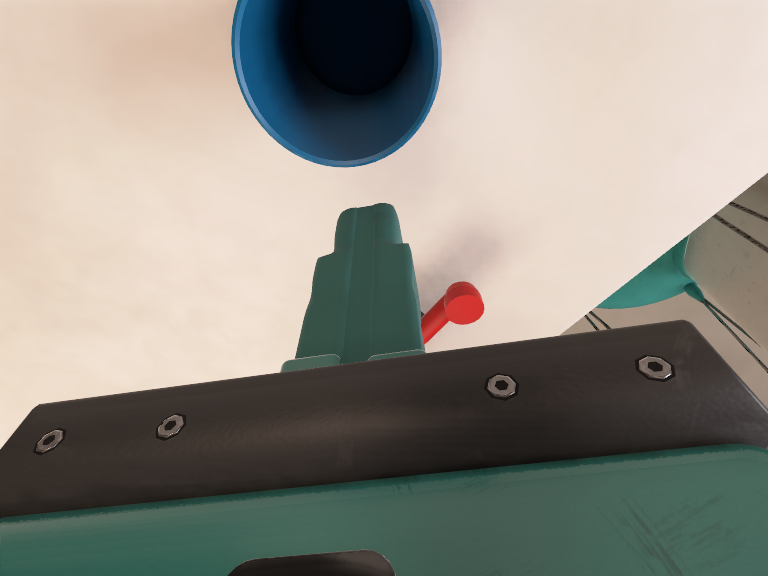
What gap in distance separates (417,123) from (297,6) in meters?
0.119

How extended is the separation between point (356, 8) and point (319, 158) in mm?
110

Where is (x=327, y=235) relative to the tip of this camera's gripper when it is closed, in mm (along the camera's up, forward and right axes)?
(17, 149, -36)

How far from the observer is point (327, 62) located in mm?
226

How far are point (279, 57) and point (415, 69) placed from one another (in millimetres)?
60

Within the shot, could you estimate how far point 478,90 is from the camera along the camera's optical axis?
24.3 centimetres

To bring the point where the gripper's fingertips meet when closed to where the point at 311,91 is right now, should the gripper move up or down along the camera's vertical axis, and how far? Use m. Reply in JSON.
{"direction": "up", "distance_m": 0.077}

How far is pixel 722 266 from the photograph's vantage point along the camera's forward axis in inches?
32.04

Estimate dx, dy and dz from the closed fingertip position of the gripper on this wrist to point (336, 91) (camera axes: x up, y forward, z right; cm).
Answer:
(8.9, 8.3, -2.2)

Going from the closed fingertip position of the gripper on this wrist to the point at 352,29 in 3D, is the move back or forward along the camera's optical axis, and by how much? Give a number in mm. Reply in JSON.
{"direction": "forward", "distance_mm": 66}

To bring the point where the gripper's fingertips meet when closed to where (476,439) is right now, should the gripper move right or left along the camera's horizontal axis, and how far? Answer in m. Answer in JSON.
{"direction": "right", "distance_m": 0.016}

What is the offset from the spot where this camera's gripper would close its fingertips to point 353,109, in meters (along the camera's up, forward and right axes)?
(0.070, 0.061, -0.011)

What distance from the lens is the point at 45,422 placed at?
0.231 ft

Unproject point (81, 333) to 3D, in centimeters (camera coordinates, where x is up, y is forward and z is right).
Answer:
(-3.9, 35.6, -25.8)

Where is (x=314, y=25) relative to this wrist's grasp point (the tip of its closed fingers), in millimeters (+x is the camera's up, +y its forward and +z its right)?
(115, 64, -31)

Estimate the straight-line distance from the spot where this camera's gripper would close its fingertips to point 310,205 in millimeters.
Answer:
147

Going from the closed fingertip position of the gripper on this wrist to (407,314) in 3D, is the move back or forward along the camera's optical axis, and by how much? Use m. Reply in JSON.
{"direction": "back", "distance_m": 0.057}

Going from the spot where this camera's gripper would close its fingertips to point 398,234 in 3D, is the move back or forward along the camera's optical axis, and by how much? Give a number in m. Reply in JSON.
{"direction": "back", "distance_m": 0.020}

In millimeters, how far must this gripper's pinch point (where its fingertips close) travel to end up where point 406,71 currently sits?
107

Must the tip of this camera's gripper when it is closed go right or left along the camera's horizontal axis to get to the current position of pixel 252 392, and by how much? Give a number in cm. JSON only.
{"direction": "left", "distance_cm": 1.7}
